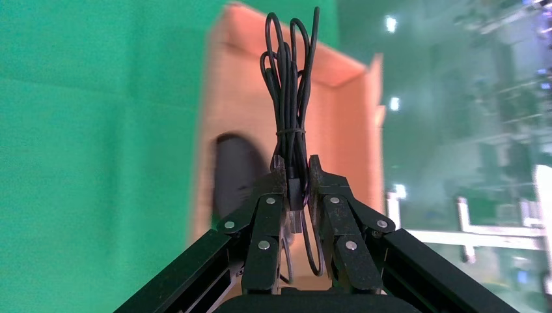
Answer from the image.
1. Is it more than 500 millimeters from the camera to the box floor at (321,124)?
No.
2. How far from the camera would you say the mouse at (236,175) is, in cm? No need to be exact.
25 centimeters, roughly.
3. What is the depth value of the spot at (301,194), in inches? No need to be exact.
Somewhere near 6 inches.
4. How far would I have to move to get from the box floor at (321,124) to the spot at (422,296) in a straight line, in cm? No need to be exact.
28 centimeters
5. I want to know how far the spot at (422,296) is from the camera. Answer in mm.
It's roughly 83 millimeters from the lens.
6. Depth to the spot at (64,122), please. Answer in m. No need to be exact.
Looks like 0.20 meters.
